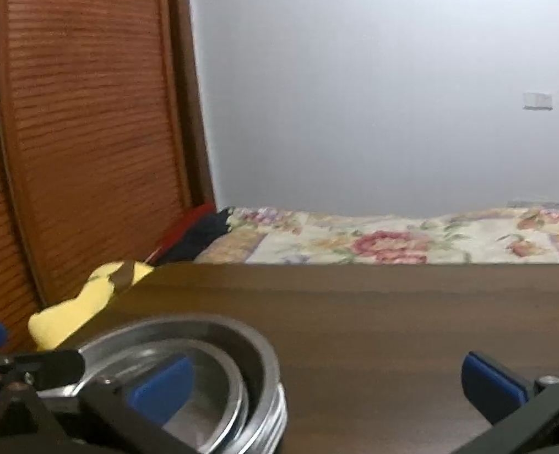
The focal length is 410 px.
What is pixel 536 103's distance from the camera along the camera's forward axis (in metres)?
1.779

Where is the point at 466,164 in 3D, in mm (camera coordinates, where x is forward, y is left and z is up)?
(2034, -998, 354)

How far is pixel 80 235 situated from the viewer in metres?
1.033

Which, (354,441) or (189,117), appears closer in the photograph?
(354,441)

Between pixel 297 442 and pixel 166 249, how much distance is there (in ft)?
3.639

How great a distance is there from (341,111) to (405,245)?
1.170 m

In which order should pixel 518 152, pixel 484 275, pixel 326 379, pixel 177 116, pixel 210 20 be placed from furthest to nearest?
pixel 210 20
pixel 518 152
pixel 177 116
pixel 484 275
pixel 326 379

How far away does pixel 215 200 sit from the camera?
8.771ft

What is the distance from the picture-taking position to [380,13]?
1.945 m

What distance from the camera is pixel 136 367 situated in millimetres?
269

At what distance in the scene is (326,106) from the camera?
2221 millimetres

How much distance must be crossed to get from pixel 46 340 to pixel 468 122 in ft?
6.868

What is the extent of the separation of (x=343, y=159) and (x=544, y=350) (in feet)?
6.763

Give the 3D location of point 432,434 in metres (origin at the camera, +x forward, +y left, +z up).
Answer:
(0.236, -0.100, -0.140)

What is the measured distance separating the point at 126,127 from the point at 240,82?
1306 millimetres

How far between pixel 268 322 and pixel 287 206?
2091mm

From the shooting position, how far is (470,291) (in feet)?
1.328

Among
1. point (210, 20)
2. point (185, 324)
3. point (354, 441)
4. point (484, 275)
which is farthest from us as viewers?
point (210, 20)

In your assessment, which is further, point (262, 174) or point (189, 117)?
point (262, 174)

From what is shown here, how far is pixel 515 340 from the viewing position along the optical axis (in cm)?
30.8

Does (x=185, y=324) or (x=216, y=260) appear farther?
(x=216, y=260)

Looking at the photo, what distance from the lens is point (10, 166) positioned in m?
0.803

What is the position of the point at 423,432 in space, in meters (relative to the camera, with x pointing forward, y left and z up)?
(0.238, -0.095, -0.139)
